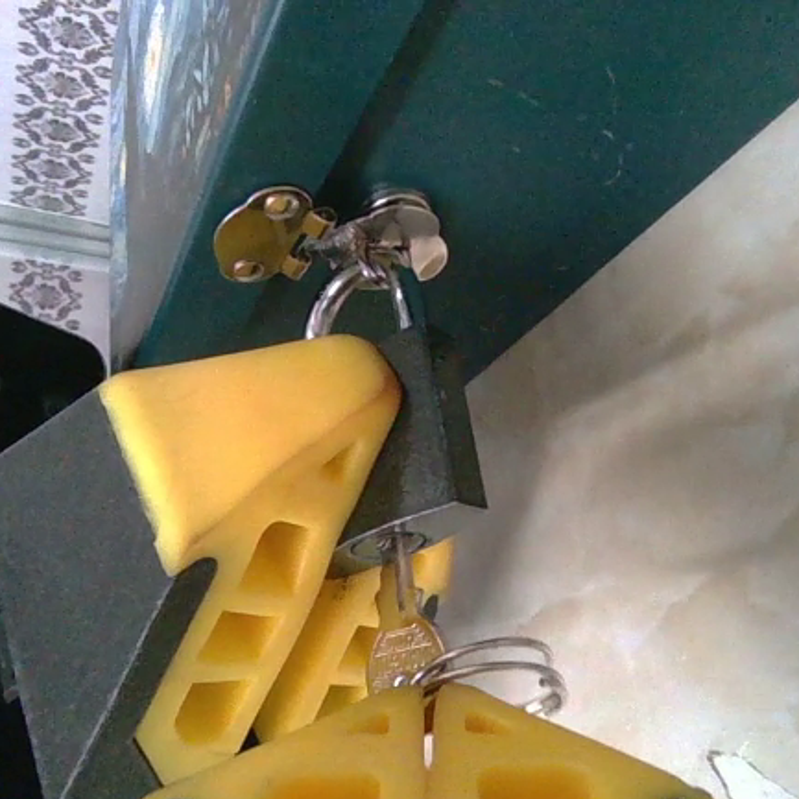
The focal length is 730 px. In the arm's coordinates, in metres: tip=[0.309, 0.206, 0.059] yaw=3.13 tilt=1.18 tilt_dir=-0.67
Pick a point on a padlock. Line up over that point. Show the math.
Padlock: pixel (436, 434)
Going straight down, the gripper lands at: (684, 691)
Gap right in the picture ≈ 0.003 m
Gap up in the picture ≈ 0.038 m
Picture right, in the arm's axes = (cos(yaw), sin(yaw)) = (cos(3.13), sin(3.13)) = (-1.000, 0.012)
Picture up, in the arm's axes = (-sin(yaw), cos(yaw)) = (-0.012, -1.000)
Move = gap right × picture right + gap up × picture up = 0.003 × (-1.000, 0.012) + 0.038 × (-0.012, -1.000) = (-0.003, -0.038) m
Goal = tip + move = (0.309, 0.206) + (-0.003, -0.038) = (0.306, 0.168) m
Length of the move = √((-0.003)² + (-0.038)²) = 0.038 m
Already lined up (within 0.02 m)? 0.038 ≥ 0.02, so no
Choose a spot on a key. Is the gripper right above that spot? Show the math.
Key: pixel (403, 639)
Going straight down, the gripper lands at: (684, 691)
Gap right in the picture ≈ -0.005 m
Gap up in the picture ≈ 0.010 m
Picture right, in the arm's axes = (cos(yaw), sin(yaw)) = (cos(3.13), sin(3.13)) = (-1.000, 0.012)
Picture up, in the arm's axes = (-sin(yaw), cos(yaw)) = (-0.012, -1.000)
Move = gap right × picture right + gap up × picture up = -0.005 × (-1.000, 0.012) + 0.010 × (-0.012, -1.000) = (0.005, -0.010) m
Goal = tip + move = (0.309, 0.206) + (0.005, -0.010) = (0.314, 0.196) m
Length of the move = √(0.005² + (-0.010)²) = 0.011 m
Lined up (within 0.02 m)? 0.011 < 0.02, so yes
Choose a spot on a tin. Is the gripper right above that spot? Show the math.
Tin: pixel (639, 128)
Going straight down, the gripper lands at: (684, 691)
Gap right in the picture ≈ 0.015 m (measured parallel to the ground, though from here the point appears left of the landing spot)
Gap up in the picture ≈ 0.083 m
Picture right, in the arm's axes = (cos(yaw), sin(yaw)) = (cos(3.13), sin(3.13)) = (-1.000, 0.012)
Picture up, in the arm's axes = (-sin(yaw), cos(yaw)) = (-0.012, -1.000)
Move = gap right × picture right + gap up × picture up = 0.015 × (-1.000, 0.012) + 0.083 × (-0.012, -1.000) = (-0.016, -0.083) m
Goal = tip + move = (0.309, 0.206) + (-0.016, -0.083) = (0.293, 0.123) m
Length of the move = √((-0.016)² + (-0.083)²) = 0.085 m
Lined up (within 0.02 m)? 0.085 ≥ 0.02, so no
